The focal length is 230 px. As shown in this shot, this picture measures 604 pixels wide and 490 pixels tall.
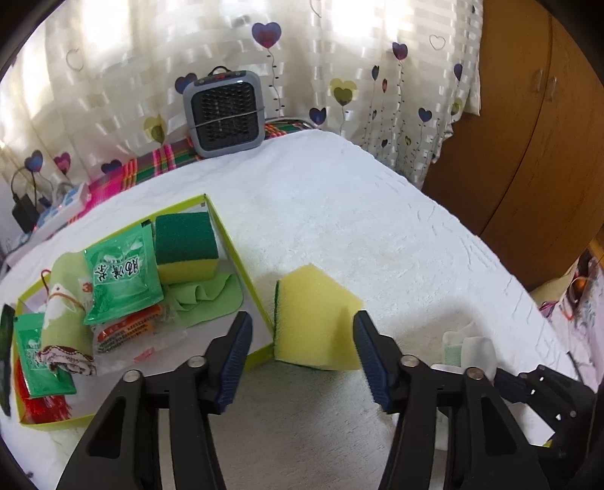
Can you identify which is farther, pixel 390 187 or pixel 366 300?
pixel 390 187

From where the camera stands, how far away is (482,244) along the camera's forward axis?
21.8 centimetres

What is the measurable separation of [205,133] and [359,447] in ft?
1.297

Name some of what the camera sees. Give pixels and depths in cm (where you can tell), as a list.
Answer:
- curtain [113, 75]
- sponge [315, 320]: 11.1 cm
- white cloth [340, 226]: 22.3 cm
- wardrobe [529, 132]

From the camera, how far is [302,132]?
0.378 metres

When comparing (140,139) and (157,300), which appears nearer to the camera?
(157,300)

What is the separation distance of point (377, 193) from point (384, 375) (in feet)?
0.761

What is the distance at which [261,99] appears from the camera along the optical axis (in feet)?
0.947

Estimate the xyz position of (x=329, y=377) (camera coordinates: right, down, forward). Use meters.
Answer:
(0.018, 0.079, 0.136)

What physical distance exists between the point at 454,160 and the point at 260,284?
2.923 feet

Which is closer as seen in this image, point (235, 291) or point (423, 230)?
point (235, 291)

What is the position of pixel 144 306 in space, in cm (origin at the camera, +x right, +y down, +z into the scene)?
(-10.4, 3.3, 12.7)

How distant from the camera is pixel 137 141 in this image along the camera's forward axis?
33.3cm

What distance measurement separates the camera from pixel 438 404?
61 mm

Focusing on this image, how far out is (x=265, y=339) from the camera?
0.147 metres

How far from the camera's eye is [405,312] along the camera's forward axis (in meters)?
0.167

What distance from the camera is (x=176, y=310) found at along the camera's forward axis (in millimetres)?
148

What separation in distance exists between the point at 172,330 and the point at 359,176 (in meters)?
0.268
